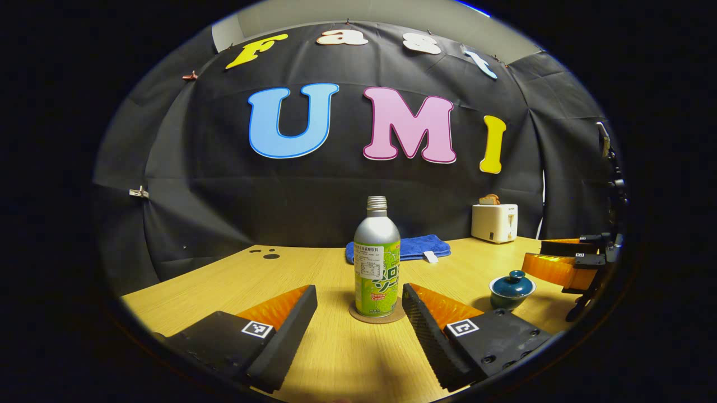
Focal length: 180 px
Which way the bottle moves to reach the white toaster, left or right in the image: right.
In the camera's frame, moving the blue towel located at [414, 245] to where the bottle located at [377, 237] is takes 166 millimeters left, 112 millimeters up and 359 millimeters back.
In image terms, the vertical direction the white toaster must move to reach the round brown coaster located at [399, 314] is down.
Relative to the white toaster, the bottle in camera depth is closer.
